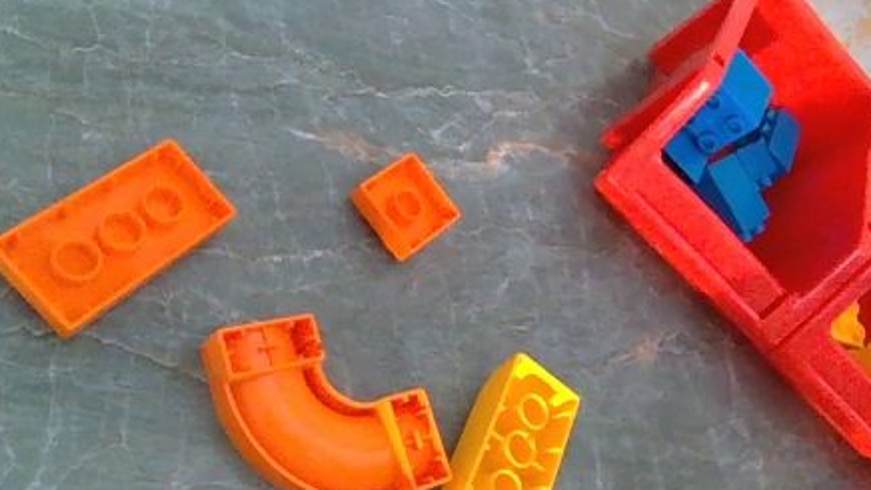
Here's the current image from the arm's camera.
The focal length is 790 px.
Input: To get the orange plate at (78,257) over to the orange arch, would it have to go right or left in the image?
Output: Right
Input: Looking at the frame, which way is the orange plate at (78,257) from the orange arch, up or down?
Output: Up
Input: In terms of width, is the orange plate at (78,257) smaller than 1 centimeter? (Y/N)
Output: N
